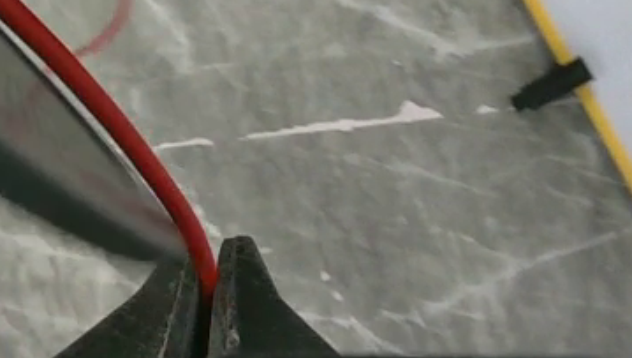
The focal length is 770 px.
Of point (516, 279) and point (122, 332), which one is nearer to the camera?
point (122, 332)

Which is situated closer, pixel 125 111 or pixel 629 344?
pixel 125 111

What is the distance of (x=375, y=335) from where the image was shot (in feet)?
1.18

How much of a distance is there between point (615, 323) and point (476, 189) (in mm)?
94

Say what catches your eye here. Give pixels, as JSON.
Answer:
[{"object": "red cable", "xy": [29, 25]}]

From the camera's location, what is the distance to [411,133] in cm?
37.9

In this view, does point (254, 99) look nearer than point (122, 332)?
No

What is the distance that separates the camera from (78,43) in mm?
348

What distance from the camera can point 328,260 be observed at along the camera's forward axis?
36.0 cm

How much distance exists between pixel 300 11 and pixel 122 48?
89mm

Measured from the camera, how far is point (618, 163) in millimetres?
378

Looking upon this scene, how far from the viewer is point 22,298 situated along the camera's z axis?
32.5 centimetres

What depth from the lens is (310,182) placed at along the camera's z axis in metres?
0.36

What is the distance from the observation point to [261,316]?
9.9 centimetres

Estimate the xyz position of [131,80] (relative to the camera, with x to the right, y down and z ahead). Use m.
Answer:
(-0.087, -0.046, 0.351)

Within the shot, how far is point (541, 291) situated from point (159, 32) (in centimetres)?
22.2

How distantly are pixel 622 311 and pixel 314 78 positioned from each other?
0.622 feet

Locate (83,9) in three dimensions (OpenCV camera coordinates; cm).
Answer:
(-11.0, -8.0, 35.1)
